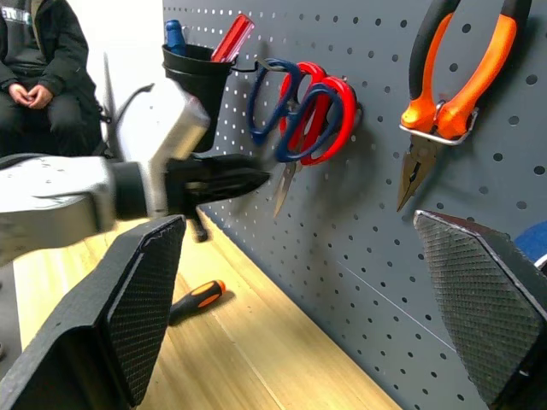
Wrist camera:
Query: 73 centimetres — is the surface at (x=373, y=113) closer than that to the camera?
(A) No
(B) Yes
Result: (B) Yes
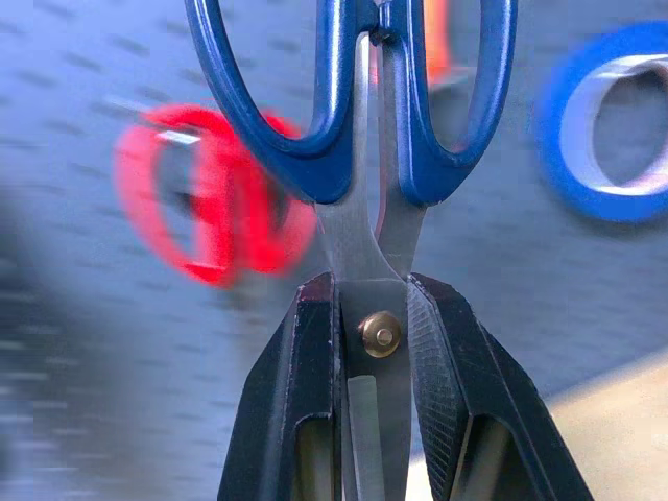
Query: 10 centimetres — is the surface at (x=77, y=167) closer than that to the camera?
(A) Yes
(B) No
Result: (B) No
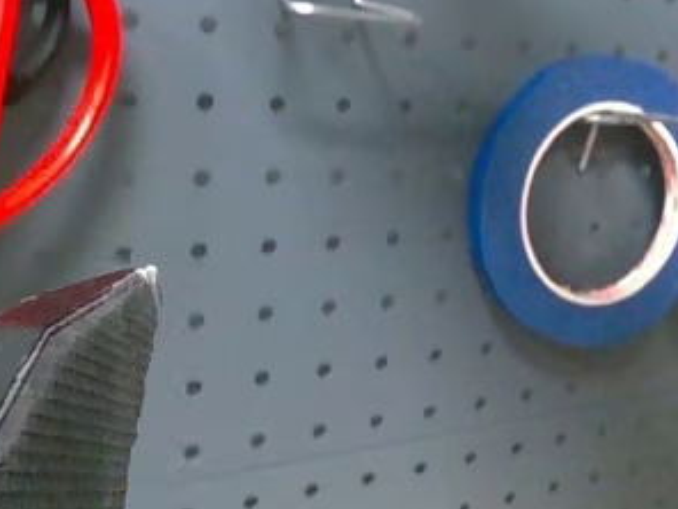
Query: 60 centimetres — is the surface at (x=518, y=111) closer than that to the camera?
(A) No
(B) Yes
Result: (B) Yes
